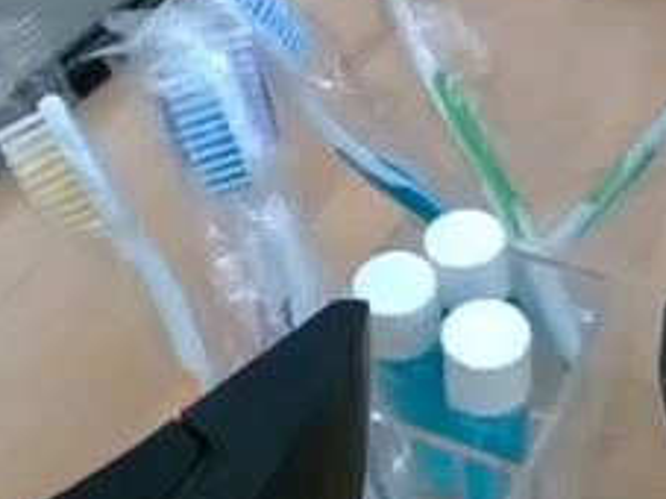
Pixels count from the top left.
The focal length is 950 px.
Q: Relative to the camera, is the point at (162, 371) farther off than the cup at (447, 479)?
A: yes
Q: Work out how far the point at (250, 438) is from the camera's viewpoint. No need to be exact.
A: ~7 centimetres
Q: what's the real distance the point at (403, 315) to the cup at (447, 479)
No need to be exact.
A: ~4 centimetres
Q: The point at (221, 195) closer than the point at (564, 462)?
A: yes
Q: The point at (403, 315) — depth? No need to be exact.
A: ~24 centimetres
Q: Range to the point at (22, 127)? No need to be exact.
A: ~24 centimetres
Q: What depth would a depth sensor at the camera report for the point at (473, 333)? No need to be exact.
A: ~23 centimetres
